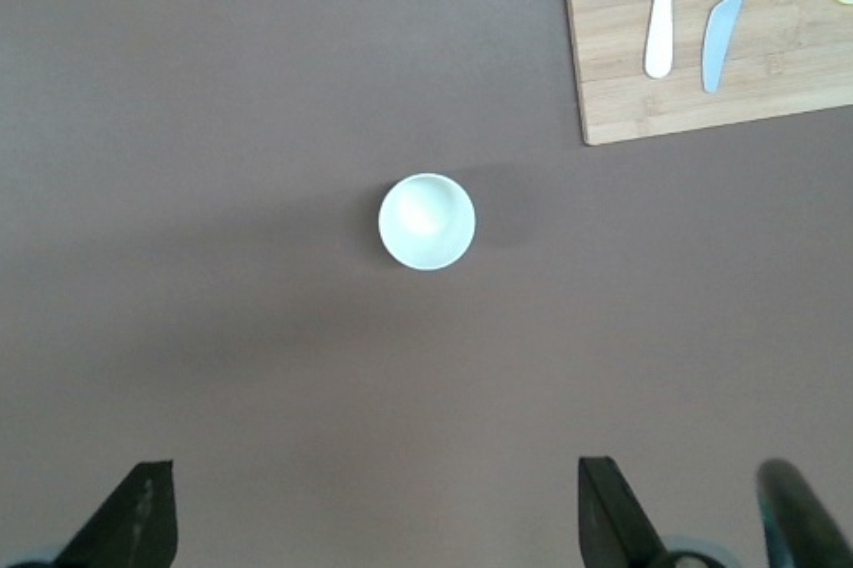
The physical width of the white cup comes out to 8 centimeters.
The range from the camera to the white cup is 60 centimeters.
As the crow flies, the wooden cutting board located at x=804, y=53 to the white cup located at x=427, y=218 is 36 centimeters.
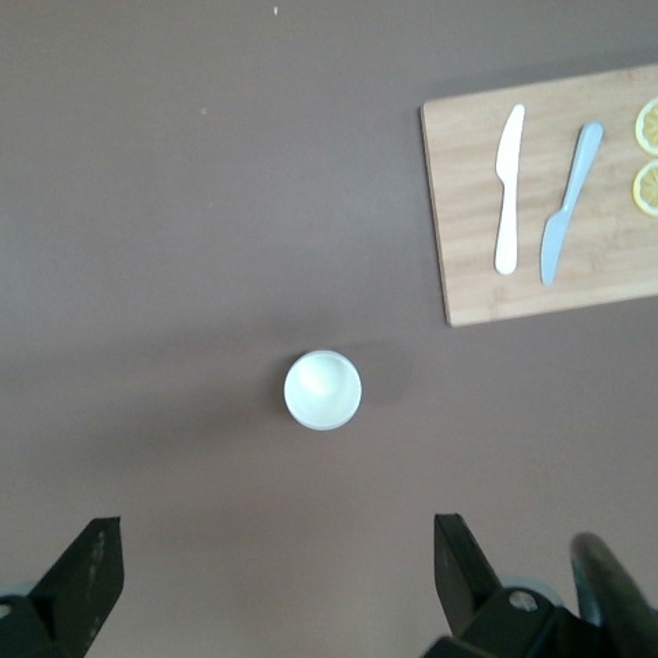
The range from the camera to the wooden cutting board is 58 centimeters.
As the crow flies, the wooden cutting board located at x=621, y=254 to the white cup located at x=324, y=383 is 36 centimeters.
